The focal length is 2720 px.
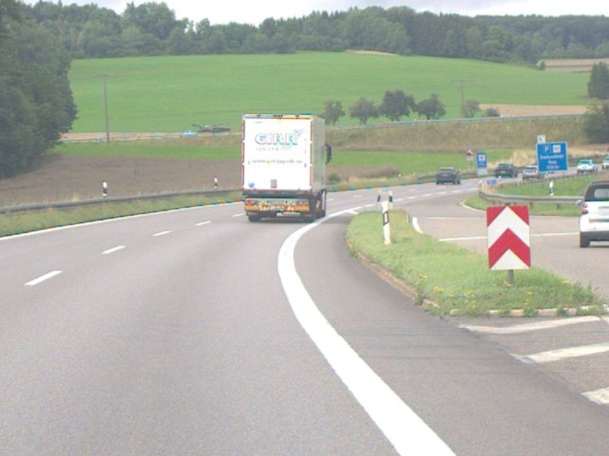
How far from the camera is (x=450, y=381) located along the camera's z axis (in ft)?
69.2

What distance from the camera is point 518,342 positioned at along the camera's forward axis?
25787mm

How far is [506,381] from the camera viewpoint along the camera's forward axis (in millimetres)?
21050

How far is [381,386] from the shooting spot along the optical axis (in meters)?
20.4

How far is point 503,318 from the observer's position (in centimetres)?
3031

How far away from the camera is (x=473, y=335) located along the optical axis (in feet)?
88.9

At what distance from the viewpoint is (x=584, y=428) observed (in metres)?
17.1

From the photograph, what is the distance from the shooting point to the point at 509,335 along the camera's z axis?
27207mm

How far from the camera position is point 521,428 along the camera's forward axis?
670 inches

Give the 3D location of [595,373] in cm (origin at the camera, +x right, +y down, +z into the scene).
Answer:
(233, 116, 2190)
